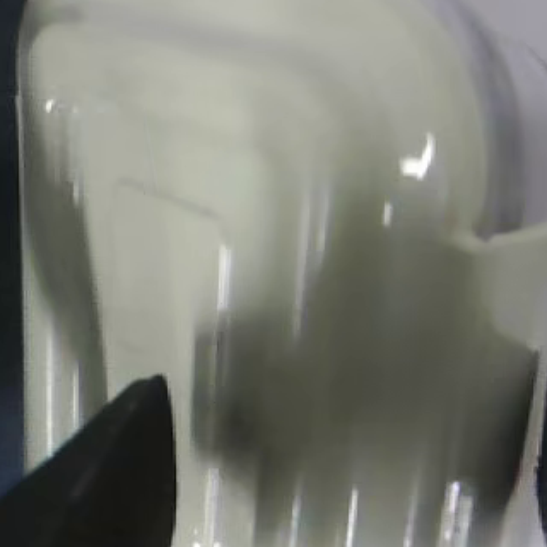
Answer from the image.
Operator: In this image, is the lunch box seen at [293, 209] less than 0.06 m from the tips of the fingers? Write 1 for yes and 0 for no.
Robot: 1
